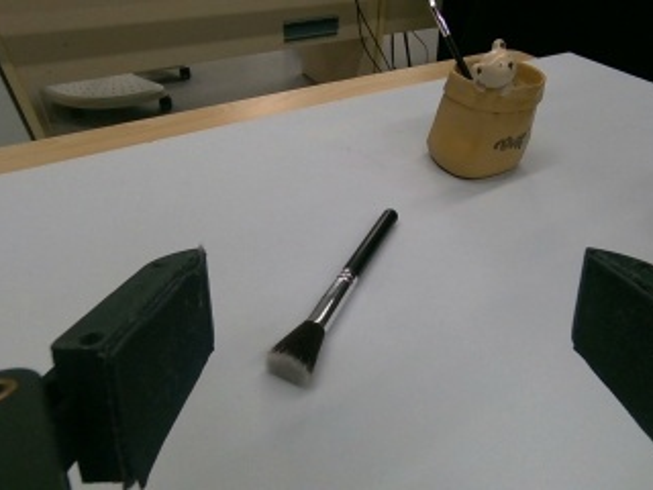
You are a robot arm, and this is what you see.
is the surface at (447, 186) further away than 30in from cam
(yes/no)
No
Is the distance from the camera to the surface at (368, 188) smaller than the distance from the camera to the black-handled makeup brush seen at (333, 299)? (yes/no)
No
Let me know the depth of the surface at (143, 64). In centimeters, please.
About 136.5cm.
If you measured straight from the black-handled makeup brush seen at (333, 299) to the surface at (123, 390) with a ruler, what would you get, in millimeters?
Just about 190mm.
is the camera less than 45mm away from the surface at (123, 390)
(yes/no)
No
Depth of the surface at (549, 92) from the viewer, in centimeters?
About 51.6cm.
